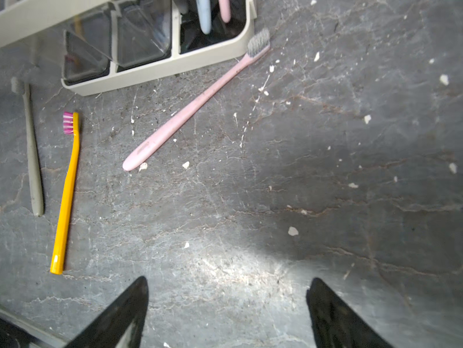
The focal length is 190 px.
### In which lateral direction, left or right, does the grey-green stick sit relative to the gripper?
left

### Project the fingertip-to-toothbrush at [260, 42] vector onto the approach axis: how long is it (inches)? Digits only.
5.1

### How much does the wrist need to advance for the fingertips to be even with the grey-green stick (inches)? Digits only.
8.8

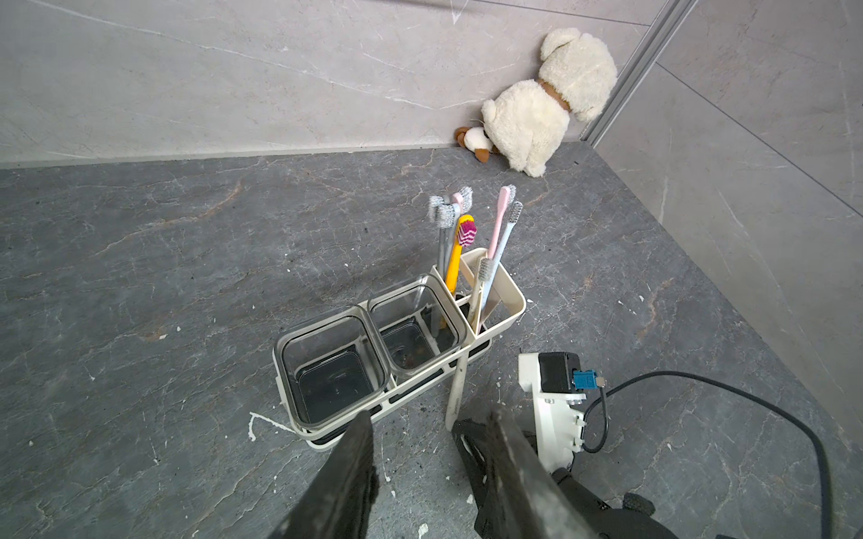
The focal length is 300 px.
### In which lateral direction, left or right, does the toothbrush at [465, 231] sit relative to the gripper?
right

### Project the fingertip-to-toothbrush at [465, 231] vector onto the approach axis: how long is it (inches)? Digits only.
6.2

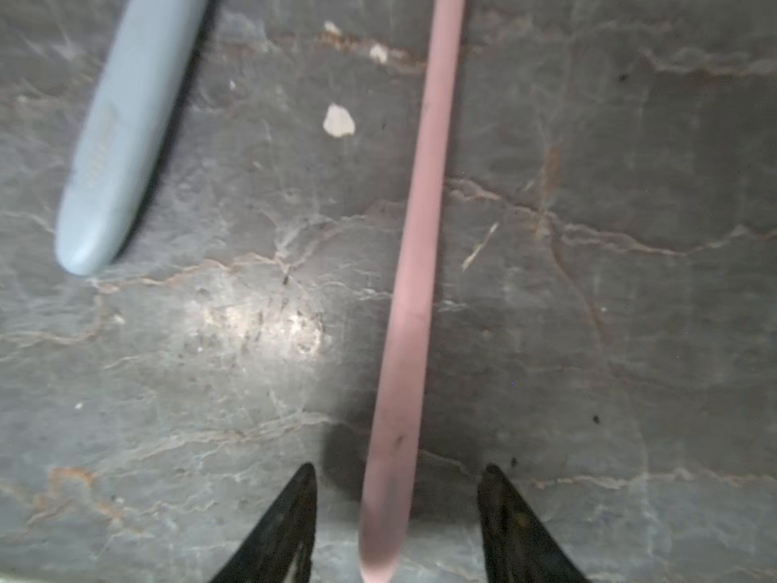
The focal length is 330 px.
### Project the fingertip-to-pink toothbrush vector onto the approach axis: how long is it (inches)? Digits only.
0.6

